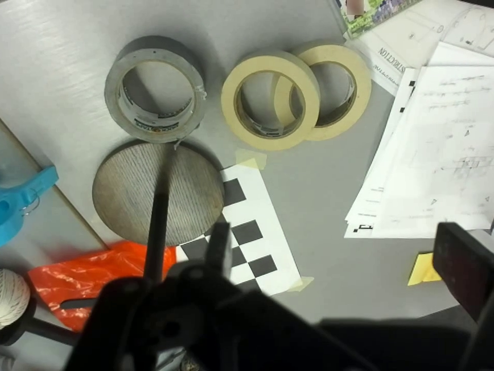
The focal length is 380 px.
### Does the near-identical cream tape roll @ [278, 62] come in wider than 0.2m?
No

### relative to the light blue clip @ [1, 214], is the near-identical cream tape roll left or right in the picture?
Right

### Using the masking tape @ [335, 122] as the anchor, which vertical direction in the image is the near-identical cream tape roll? Answer up or down.
Up

### Considering only the vertical axis of the image, is the light blue clip down or up from the near-identical cream tape roll?
Down

### Where is the masking tape relative to the light blue clip in the image, left or right?
Right

